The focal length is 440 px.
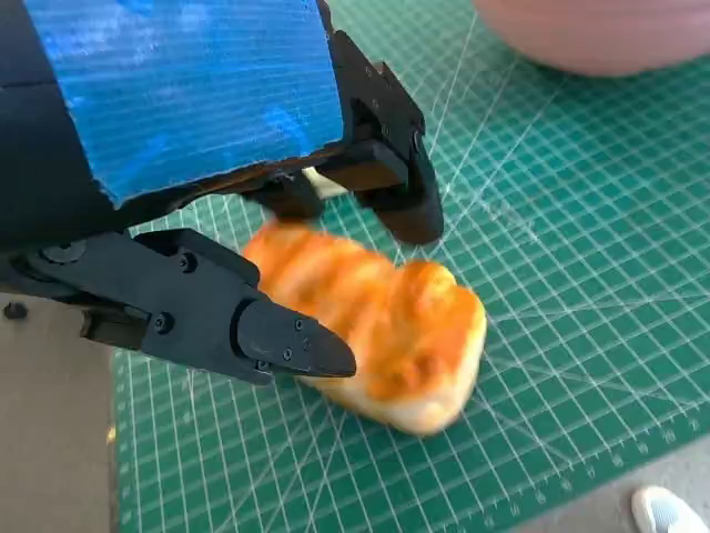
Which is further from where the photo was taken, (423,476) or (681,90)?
(681,90)

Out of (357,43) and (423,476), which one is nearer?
(423,476)

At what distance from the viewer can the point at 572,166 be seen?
0.22 metres

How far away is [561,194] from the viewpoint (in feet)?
0.70

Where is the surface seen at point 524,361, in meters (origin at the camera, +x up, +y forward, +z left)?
(-0.037, 0.173, -0.068)

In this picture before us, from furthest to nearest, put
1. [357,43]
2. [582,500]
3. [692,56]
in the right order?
[357,43] > [692,56] > [582,500]

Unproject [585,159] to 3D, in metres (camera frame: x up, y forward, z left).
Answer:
(0.056, 0.221, -0.119)

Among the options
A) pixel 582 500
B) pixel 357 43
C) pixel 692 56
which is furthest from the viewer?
pixel 357 43

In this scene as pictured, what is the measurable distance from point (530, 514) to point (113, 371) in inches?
7.70

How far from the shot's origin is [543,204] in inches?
8.34

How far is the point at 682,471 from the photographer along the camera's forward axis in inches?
5.60

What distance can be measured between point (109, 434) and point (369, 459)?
0.12m

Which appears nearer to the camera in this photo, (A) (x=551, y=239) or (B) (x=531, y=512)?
(B) (x=531, y=512)

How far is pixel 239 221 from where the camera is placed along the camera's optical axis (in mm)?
254

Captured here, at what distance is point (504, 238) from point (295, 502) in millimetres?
146

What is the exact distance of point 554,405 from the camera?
0.531ft

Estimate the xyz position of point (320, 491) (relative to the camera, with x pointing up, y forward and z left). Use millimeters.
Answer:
(-84, 164, 13)

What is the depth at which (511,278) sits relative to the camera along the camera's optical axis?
195 mm

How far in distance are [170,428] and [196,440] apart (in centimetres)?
1.5

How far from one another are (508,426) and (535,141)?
0.502ft

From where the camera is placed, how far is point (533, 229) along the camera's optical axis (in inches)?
8.10

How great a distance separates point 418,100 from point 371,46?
0.08 m

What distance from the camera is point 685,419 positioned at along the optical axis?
5.91 inches
